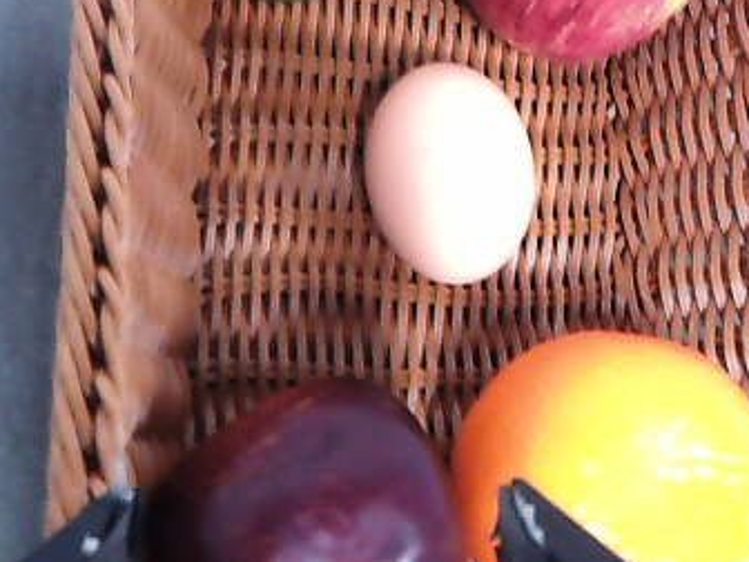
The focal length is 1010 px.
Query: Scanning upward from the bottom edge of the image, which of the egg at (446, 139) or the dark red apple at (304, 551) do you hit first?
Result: the dark red apple
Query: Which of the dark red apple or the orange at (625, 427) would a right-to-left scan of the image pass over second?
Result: the dark red apple
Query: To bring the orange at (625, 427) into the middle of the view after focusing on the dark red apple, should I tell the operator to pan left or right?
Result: right
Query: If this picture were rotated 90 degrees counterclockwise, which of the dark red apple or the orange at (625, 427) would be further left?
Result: the orange
